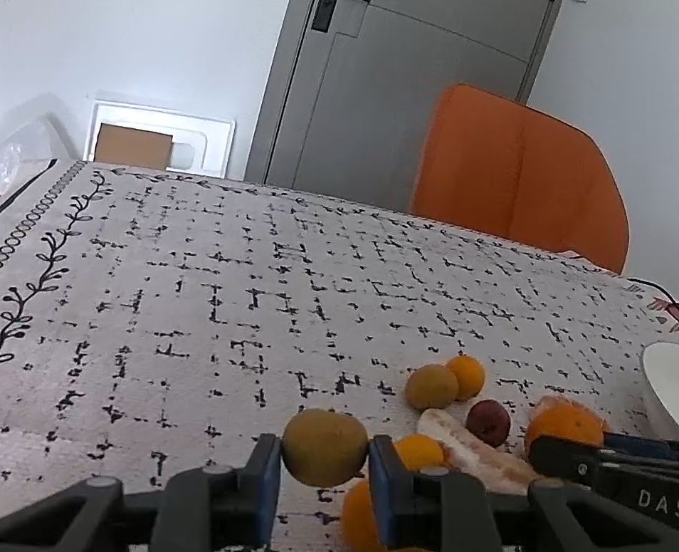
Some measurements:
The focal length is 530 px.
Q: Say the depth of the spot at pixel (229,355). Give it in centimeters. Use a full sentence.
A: From where the picture was taken, the spot at pixel (229,355) is about 26.0 centimeters away.
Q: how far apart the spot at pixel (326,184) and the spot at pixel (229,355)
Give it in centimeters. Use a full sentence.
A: The real-world distance between the spot at pixel (326,184) and the spot at pixel (229,355) is approximately 156.6 centimeters.
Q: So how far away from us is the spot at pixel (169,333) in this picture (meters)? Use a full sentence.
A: The spot at pixel (169,333) appears at a camera distance of 0.262 meters.
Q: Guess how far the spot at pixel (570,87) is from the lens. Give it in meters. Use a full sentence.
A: From the lens, the spot at pixel (570,87) is about 1.532 meters away.
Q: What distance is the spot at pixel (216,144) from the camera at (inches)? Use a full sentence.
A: From where the picture was taken, the spot at pixel (216,144) is about 64.5 inches away.
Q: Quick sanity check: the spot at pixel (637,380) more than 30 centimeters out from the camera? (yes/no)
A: yes
